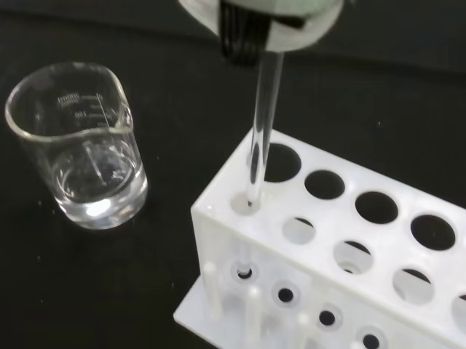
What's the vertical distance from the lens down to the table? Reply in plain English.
It's 11.1 inches up.

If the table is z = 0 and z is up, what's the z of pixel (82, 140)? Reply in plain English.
It's 3.6 inches up.

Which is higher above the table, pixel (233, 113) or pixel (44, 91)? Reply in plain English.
Pixel (44, 91) is higher.

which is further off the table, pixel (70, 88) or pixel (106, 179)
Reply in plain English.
Pixel (70, 88) is higher.

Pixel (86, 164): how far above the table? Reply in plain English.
It's 2.3 inches up.

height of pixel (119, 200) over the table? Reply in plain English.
It's 1.0 inches up.

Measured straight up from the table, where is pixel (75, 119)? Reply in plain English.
It's 2.2 inches up.

